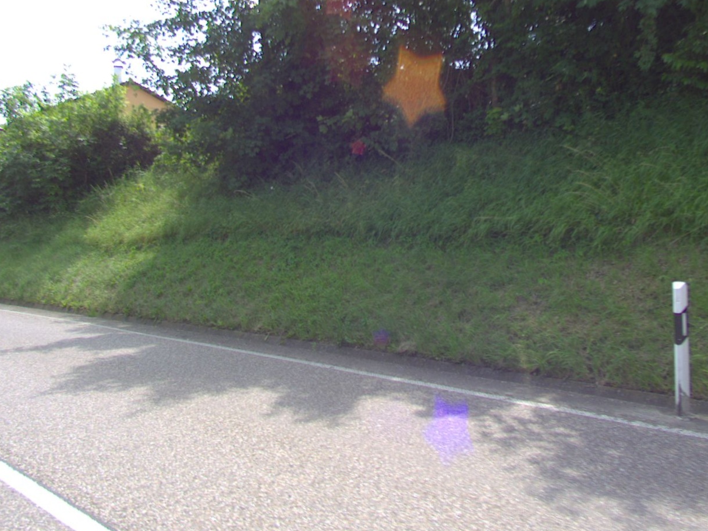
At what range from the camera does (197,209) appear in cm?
1377

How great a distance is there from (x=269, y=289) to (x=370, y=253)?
1.89 metres

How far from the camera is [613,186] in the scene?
7801mm

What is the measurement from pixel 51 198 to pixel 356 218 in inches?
487

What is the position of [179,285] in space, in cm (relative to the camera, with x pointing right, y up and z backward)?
(-336, -37, -1134)

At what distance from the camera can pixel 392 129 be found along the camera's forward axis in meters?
11.2

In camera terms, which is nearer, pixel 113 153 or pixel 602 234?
pixel 602 234

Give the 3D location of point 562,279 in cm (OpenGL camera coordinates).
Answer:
(253, -17, -701)

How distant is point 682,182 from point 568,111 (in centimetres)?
306

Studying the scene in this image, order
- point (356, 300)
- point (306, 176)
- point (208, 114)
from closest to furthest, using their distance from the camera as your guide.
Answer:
point (356, 300) → point (306, 176) → point (208, 114)

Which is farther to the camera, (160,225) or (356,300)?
(160,225)

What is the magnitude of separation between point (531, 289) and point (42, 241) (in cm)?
1493

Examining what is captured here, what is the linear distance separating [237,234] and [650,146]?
301 inches

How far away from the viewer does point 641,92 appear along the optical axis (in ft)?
31.2

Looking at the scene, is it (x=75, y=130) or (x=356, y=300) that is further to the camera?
(x=75, y=130)

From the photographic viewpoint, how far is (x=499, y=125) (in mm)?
10597

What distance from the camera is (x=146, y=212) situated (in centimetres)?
1489

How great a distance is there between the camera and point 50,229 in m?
17.5

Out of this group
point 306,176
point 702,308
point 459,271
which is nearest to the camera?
point 702,308

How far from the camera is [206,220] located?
12604 millimetres

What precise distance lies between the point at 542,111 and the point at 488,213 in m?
2.50

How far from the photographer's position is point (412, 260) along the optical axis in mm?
8747

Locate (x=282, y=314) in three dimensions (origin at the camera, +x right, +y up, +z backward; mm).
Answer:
(-1112, -741, -9118)
